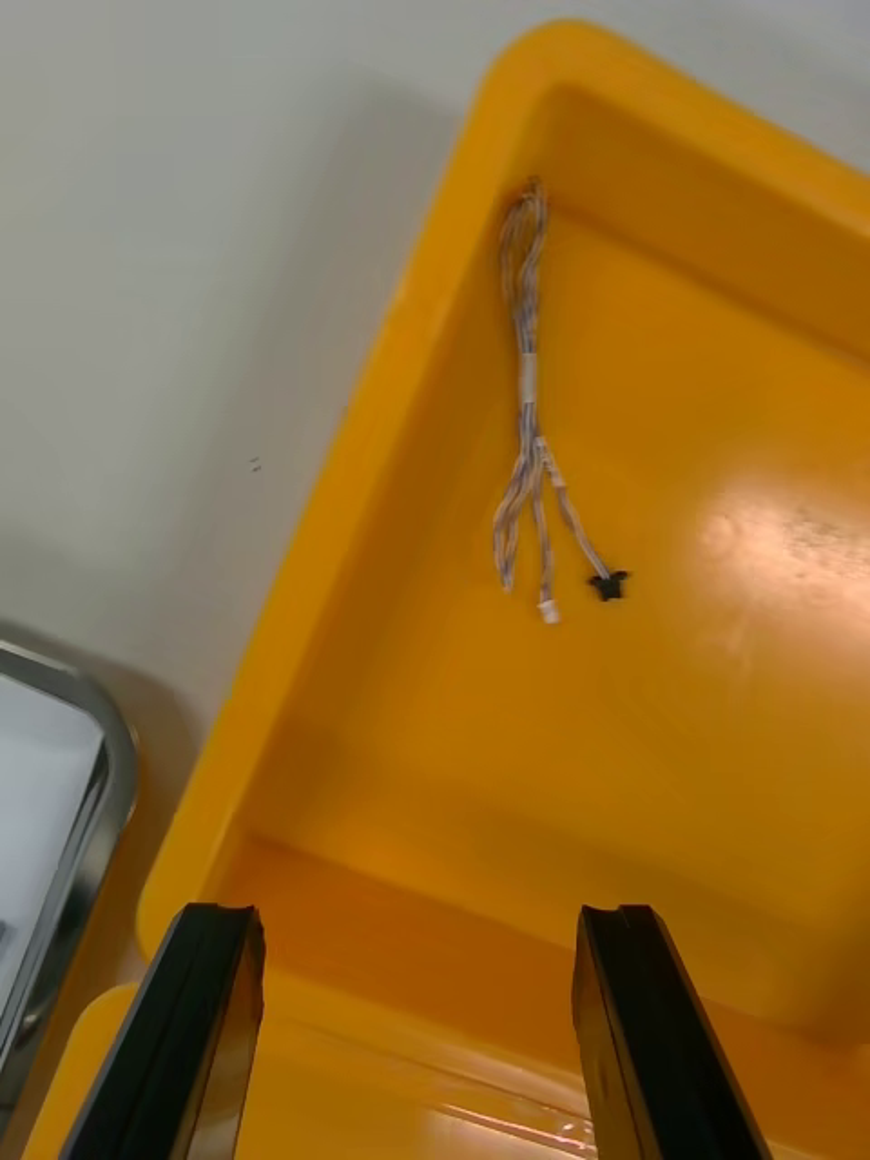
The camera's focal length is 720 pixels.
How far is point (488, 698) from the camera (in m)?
0.285
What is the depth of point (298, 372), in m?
0.263
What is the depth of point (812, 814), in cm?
30.4
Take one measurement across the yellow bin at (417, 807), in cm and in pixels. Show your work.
Real size ≈ 33.0 cm
Opposite edges: (503, 55), (503, 1122)
Apparent size = 1122 − 55 = 1067 px
